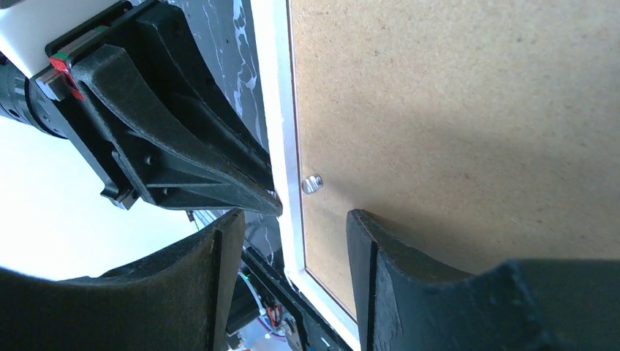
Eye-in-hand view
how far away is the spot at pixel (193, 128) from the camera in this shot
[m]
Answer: 0.185 m from the camera.
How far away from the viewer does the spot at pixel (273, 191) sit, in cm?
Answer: Roughly 19.9 cm from the viewpoint.
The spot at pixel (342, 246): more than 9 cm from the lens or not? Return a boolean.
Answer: True
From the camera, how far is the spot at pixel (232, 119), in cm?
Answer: The camera is 18.5 cm from the spot at pixel (232, 119).
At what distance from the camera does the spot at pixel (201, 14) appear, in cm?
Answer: Looks like 22.6 cm.
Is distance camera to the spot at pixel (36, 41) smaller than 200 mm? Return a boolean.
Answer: True
